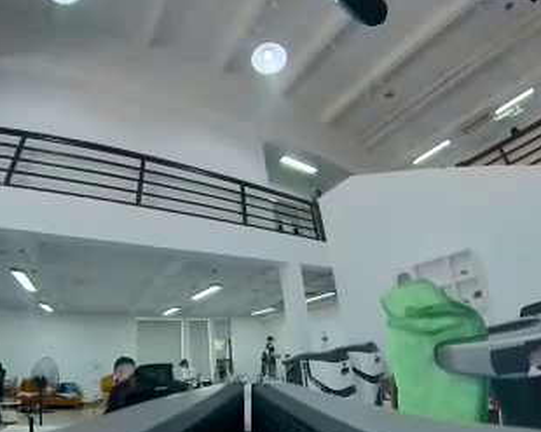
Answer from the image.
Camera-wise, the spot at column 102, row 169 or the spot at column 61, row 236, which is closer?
The spot at column 61, row 236
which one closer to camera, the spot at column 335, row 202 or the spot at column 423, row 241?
The spot at column 423, row 241
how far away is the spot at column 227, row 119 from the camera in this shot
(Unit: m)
4.47 m
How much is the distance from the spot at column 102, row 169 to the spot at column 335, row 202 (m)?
3.41 m
